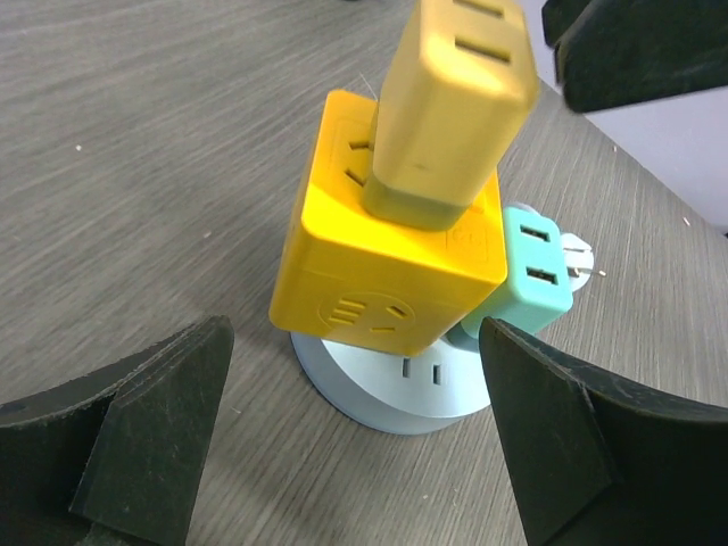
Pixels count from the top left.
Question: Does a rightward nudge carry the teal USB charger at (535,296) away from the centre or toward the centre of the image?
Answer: Away from the centre.

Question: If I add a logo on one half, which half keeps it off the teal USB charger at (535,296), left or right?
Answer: Left.

